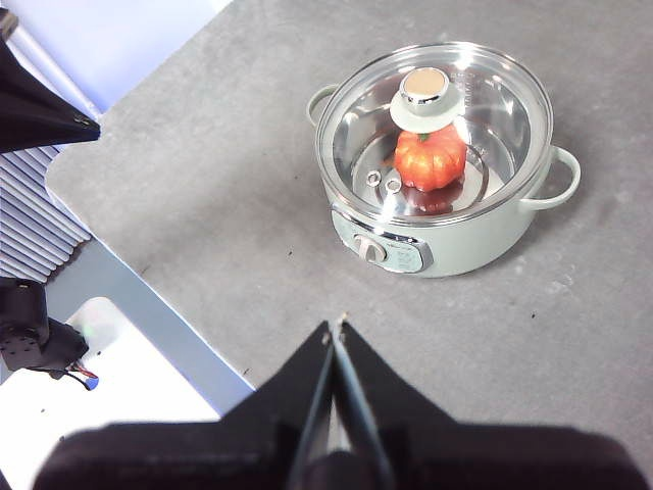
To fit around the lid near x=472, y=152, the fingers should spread 24 cm.
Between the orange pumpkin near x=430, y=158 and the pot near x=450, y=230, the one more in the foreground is the pot.
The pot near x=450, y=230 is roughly 24 cm across.
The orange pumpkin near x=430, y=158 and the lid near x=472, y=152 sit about 9 cm from each other.
